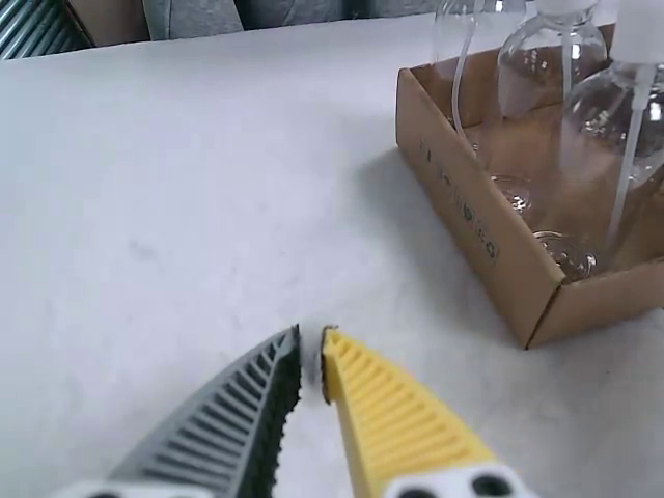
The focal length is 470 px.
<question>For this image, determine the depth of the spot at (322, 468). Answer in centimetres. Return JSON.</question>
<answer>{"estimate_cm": 18}</answer>
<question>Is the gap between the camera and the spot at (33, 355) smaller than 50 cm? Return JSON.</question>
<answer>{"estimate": true}</answer>
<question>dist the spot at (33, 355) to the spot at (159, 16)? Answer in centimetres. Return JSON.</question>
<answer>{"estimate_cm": 33}</answer>
